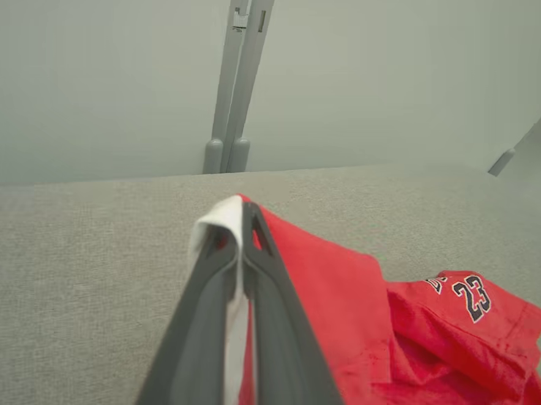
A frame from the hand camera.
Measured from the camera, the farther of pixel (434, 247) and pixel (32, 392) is pixel (434, 247).
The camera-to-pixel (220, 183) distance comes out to 39 centimeters.
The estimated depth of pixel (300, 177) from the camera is 45 centimeters.
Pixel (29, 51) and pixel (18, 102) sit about 9 centimeters from each other.
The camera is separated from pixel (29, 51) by 40 centimeters.
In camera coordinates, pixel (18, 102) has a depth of 43 centimeters.
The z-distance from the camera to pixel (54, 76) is 43 centimeters.
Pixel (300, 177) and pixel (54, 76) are 43 centimeters apart.
